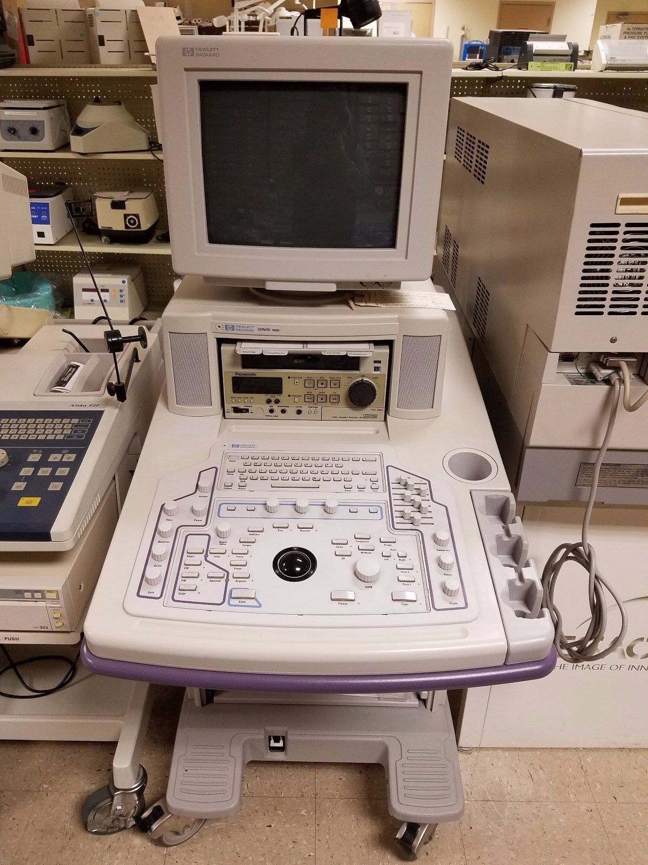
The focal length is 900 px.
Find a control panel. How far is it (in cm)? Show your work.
Position in the image: (304, 547)
Opposite edges: (141, 547), (460, 547)
Size in the image = 460 - 141 = 319 px
True size ≈ 42.8 cm
Depth = focal length * true size / size in the image = 900 * 42.8 / 319 = 120.8 cm
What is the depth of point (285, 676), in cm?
112.9
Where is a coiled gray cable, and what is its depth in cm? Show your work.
Position in the image: (589, 565)
Opposite edges: (576, 661), (615, 373)
Size in the image = sqrt((615 - 576)^2 + (661 - 373)^2) = 291 px
True size ≈ 45.6 cm
Depth = focal length * true size / size in the image = 900 * 45.6 / 291 = 141.0 cm
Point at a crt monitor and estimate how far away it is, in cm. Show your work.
Position in the image: (302, 158)
Opposite edges: (165, 152), (443, 160)
Size in the image = sqrt((443 - 165)^2 + (160 - 152)^2) = 278 px
True size ≈ 39.2 cm
Depth = focal length * true size / size in the image = 900 * 39.2 / 278 = 126.9 cm
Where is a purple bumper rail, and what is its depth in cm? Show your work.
Position in the image: (319, 683)
Opposite edges: (88, 669), (544, 676)
Size in the image = sqrt((544 - 88)^2 + (676 - 669)^2) = 456 px
True size ≈ 57.4 cm
Depth = focal length * true size / size in the image = 900 * 57.4 / 456 = 113.3 cm
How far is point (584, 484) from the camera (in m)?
1.346
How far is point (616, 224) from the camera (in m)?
1.167
